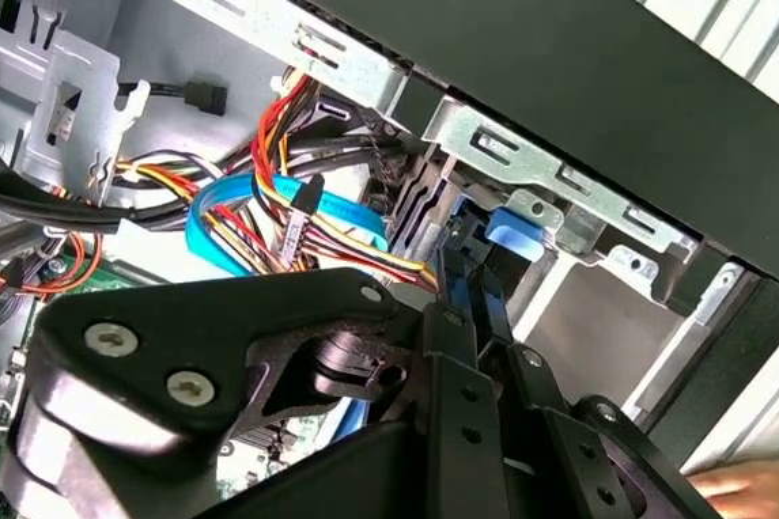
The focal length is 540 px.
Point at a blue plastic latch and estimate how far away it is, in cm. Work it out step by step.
Position in the image: (514, 234)
Opposite edges: (490, 221), (542, 247)
Span in the image = √((542 - 490)² + (247 - 221)²) = 58 px
True span ≈ 1.6 cm
Distance from the camera = focal length · true span / span in the image = 540 · 1.6 / 58 = 14.9 cm
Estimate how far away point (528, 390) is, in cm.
11.4
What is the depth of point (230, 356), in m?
0.078
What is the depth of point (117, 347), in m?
0.070
